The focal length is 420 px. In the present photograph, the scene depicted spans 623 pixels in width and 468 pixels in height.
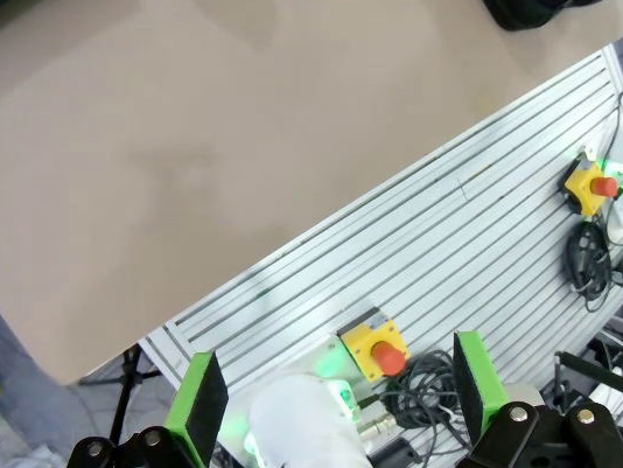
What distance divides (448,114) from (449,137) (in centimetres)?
2.6

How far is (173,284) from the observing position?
410 millimetres

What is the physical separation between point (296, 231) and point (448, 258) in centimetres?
32.3

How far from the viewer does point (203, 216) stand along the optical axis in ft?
1.337

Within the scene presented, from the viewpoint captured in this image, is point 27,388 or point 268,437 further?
point 27,388

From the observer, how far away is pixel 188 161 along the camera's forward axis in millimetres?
395

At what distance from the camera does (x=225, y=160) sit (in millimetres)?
404

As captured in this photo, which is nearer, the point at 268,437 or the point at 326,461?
the point at 326,461

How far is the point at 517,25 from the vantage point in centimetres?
43.2

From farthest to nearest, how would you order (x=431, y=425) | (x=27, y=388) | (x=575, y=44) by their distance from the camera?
1. (x=27, y=388)
2. (x=431, y=425)
3. (x=575, y=44)

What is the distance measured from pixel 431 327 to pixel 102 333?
1.633ft

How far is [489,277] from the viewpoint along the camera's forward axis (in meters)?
0.684

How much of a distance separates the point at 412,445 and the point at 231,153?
23.59 inches

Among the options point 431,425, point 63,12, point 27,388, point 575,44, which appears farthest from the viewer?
point 27,388

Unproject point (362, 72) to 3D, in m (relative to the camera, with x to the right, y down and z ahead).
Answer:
(0.052, -0.171, 0.425)

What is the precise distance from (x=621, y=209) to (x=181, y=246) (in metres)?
0.837

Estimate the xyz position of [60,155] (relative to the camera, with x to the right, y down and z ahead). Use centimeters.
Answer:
(-24.6, -7.5, 35.8)

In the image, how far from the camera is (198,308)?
564mm

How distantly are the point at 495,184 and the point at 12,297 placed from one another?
27.55 inches

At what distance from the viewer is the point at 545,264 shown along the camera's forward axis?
71.8 cm

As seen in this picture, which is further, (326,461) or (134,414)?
(134,414)

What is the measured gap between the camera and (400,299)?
0.642 m

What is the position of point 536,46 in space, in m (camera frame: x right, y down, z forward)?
(0.302, -0.257, 0.480)
